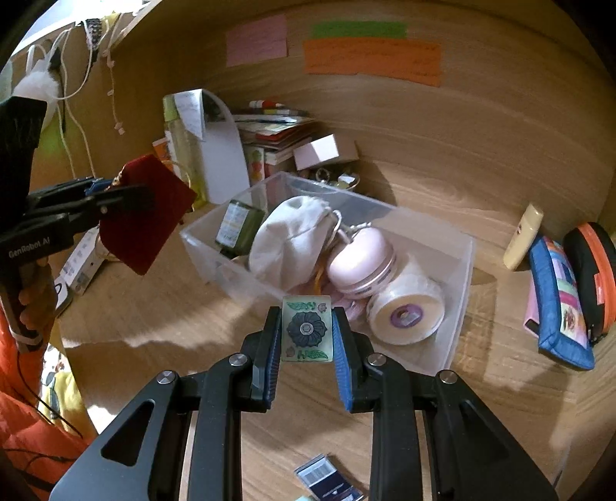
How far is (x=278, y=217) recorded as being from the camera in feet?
0.583

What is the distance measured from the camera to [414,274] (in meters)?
0.177

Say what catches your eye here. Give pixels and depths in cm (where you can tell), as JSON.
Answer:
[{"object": "green flower card", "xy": [306, 328], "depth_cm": 11.0}, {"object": "desk", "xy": [443, 185], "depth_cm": 29.8}, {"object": "clear bin", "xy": [460, 293]}]

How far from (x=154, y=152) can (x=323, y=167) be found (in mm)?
336

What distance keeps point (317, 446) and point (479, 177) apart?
1.207 feet

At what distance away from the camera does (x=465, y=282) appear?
0.157 meters

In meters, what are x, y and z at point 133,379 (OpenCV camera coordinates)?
(-0.177, 0.127, 0.173)

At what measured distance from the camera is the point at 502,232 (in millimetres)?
272

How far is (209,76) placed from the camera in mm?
376

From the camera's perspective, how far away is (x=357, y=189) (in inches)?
15.10

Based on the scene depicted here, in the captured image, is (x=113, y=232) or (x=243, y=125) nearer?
(x=113, y=232)

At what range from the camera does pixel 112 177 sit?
315mm

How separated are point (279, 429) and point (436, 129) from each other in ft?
1.259

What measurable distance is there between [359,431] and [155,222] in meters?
0.218

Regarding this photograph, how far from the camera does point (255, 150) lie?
31.4 cm

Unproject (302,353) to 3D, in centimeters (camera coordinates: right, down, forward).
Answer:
(-0.1, 4.5, 10.5)

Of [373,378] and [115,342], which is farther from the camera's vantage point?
[115,342]

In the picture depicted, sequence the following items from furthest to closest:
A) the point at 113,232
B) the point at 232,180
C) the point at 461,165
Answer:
the point at 232,180 → the point at 461,165 → the point at 113,232
